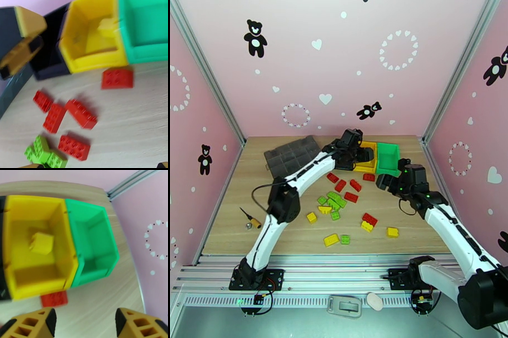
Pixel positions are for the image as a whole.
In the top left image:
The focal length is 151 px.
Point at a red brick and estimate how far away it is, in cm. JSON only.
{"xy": [117, 78], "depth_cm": 26.3}
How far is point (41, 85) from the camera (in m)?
0.394
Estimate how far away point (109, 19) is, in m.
0.286
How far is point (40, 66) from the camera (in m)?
0.367
